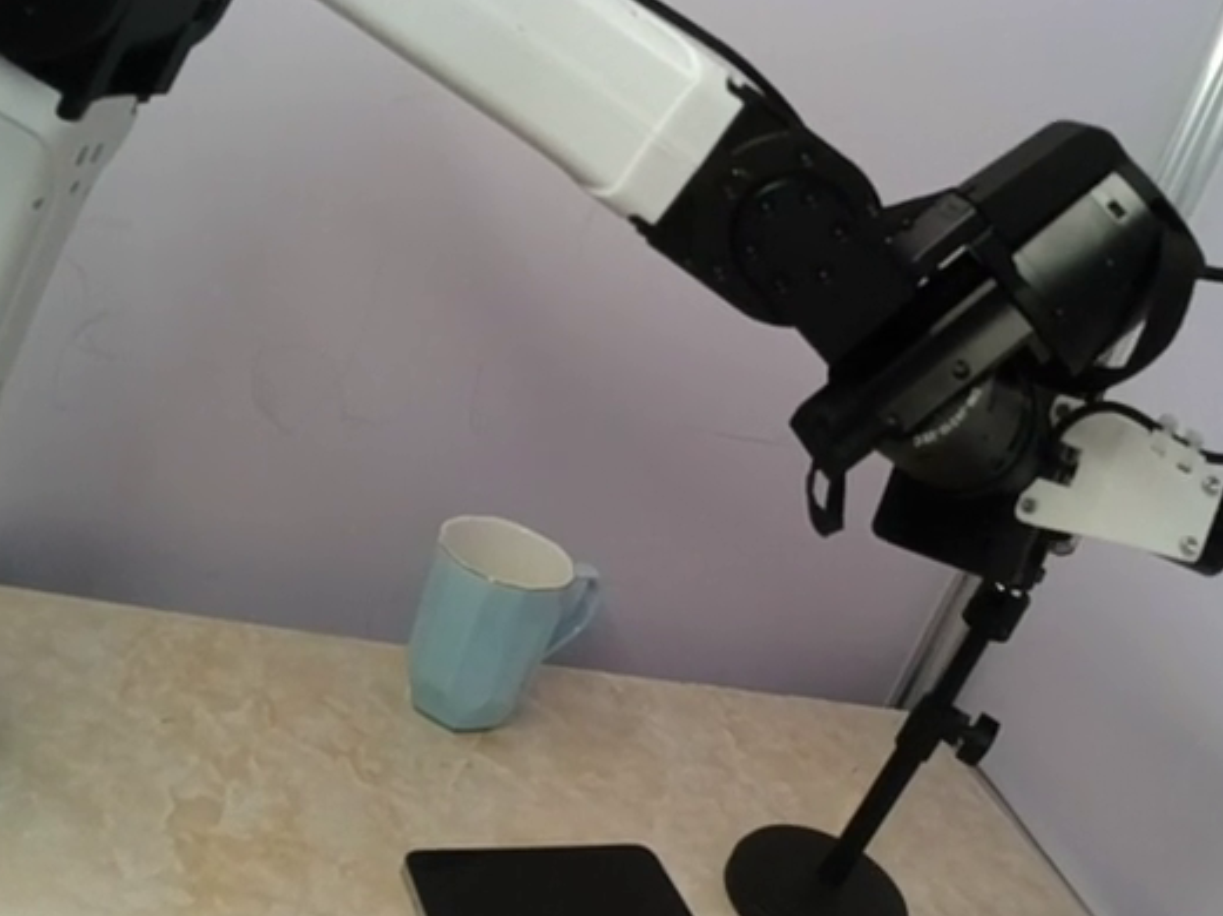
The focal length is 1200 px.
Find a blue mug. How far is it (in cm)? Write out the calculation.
Position in the image: (505, 600)
Endpoints: (471, 730), (531, 532)
Apparent size = sqrt((531 - 471)^2 + (730 - 532)^2) = 207 px
True size ≈ 12.4 cm
Depth = focal length * true size / apparent size = 1200 * 12.4 / 207 = 71.9 cm
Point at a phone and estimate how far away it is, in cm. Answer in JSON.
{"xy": [604, 896], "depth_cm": 61.1}
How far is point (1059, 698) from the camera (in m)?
0.884
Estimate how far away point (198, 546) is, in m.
0.740
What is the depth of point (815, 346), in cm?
36.7
